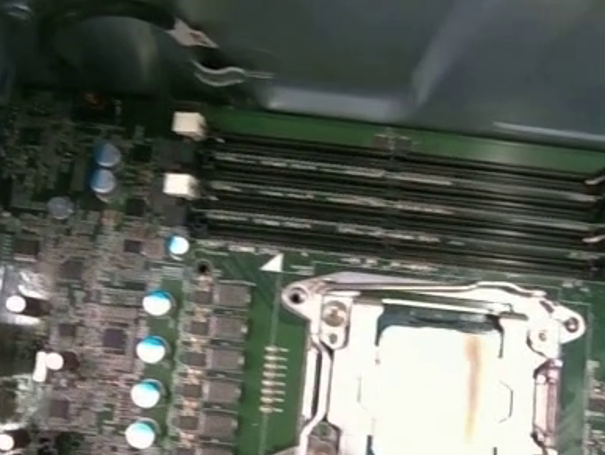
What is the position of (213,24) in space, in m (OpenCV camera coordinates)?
(-0.025, -0.057, 0.176)

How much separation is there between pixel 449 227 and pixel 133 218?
0.108m

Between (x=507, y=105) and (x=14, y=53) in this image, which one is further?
(x=507, y=105)

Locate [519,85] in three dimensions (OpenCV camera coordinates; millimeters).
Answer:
(65, -42, 189)

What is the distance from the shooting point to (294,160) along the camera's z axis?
0.217 m

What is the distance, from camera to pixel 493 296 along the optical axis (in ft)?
0.693

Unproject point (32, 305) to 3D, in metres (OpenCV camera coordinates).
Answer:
(-0.087, 0.025, 0.195)

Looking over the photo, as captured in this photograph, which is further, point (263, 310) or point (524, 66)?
point (263, 310)

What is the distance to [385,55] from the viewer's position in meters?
0.183

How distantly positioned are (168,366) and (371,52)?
11.7 cm

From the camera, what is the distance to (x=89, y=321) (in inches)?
7.96

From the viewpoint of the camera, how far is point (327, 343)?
20.4cm

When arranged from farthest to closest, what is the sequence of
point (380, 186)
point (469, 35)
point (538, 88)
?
1. point (380, 186)
2. point (538, 88)
3. point (469, 35)

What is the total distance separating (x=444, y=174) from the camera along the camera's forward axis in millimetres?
218

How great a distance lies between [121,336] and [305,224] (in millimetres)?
72

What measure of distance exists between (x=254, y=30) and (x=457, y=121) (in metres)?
0.081

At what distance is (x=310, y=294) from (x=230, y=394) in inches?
1.66

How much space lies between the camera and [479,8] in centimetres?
15.5

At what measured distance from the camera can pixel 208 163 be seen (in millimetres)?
203

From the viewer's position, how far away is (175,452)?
19.5cm

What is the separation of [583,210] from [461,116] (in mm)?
54

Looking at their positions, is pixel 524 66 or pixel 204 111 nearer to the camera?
pixel 524 66

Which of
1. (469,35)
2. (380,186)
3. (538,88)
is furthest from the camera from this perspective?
(380,186)
